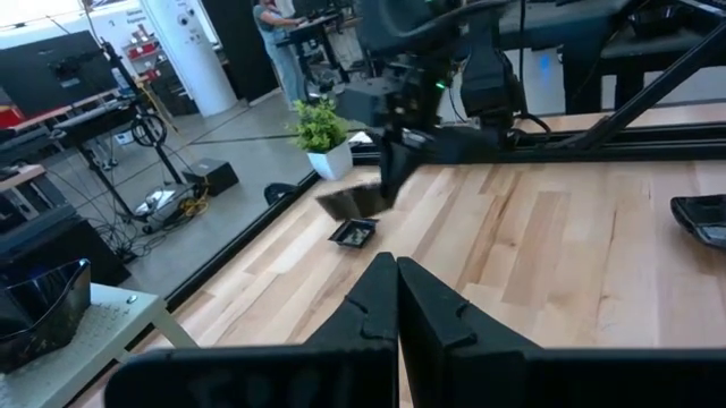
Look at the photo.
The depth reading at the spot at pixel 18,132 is 2.66 metres.
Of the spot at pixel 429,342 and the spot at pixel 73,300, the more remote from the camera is the spot at pixel 73,300.
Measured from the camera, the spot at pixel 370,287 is 0.08 metres away.
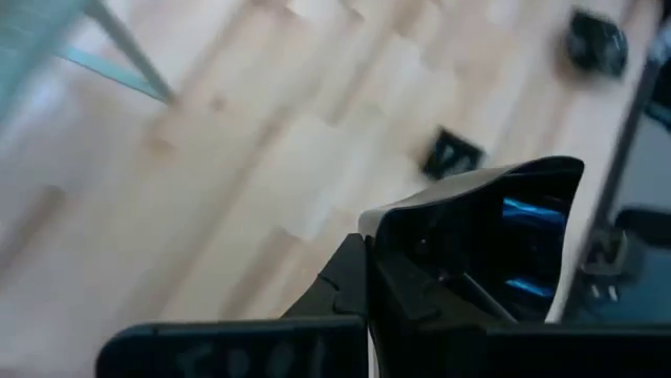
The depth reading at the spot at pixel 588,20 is 0.44 metres.
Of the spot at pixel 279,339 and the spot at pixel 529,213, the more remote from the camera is the spot at pixel 529,213.
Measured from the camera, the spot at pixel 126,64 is 0.38 metres away.
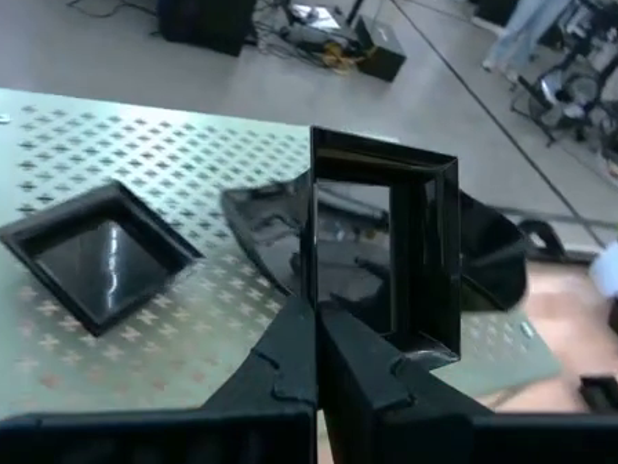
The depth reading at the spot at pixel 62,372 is 0.16 metres.
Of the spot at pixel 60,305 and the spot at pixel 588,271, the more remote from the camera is the spot at pixel 588,271.
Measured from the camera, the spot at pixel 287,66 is 2.96 metres away.
